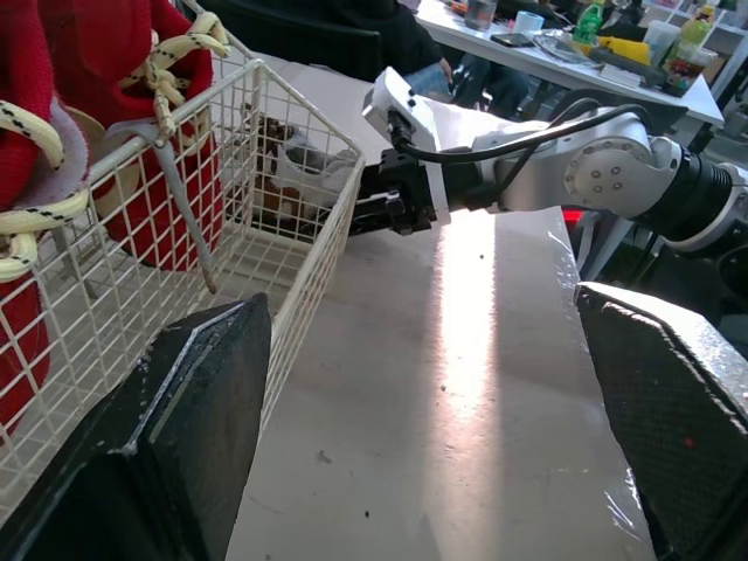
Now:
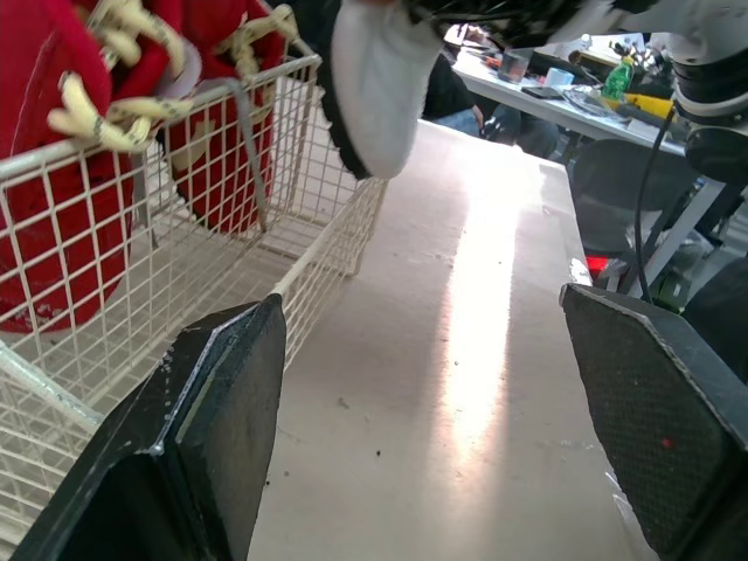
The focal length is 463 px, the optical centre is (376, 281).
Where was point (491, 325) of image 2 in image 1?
[477, 335]
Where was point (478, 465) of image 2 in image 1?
[474, 512]
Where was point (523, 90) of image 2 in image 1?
[491, 38]
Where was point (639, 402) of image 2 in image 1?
on the gripper
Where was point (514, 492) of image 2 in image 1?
[514, 539]
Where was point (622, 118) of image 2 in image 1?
[595, 64]
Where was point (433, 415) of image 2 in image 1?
[422, 457]
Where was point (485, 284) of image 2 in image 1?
[468, 285]
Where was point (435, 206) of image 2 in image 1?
hidden
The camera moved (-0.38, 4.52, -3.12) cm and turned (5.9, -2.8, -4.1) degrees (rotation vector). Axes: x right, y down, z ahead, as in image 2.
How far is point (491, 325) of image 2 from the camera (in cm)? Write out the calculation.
In image 1: (477, 335)
Lens distortion: small
With the camera's turn undone = (477, 335) rotated by (-5.9, 2.8, 4.1) degrees = (497, 393)
Disparity in y = 393 - 325 = 68 px
Pixels from centre = 393 - 281 = 112 px
Depth = (focal length * move down - pixels from centre * move ahead) / disparity = (463 * 4.52 - 112 * (-3.12)) / 68 = (2092.76 - (-349.44)) / 68 = 2442.2 / 68 = 35.9 cm
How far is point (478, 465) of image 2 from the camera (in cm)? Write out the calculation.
In image 1: (474, 512)
Lens distortion: small
With the camera's turn undone = (474, 512) rotated by (-5.9, 2.8, 4.1) degrees = (485, 586)
Disparity in y = 586 - 465 = 121 px
Pixels from centre = 586 - 281 = 305 px
Depth = (focal length * move down - pixels from centre * move ahead) / disparity = (463 * 4.52 - 305 * (-3.12)) / 121 = (2092.76 - (-951.6)) / 121 = 3044.36 / 121 = 25.2 cm
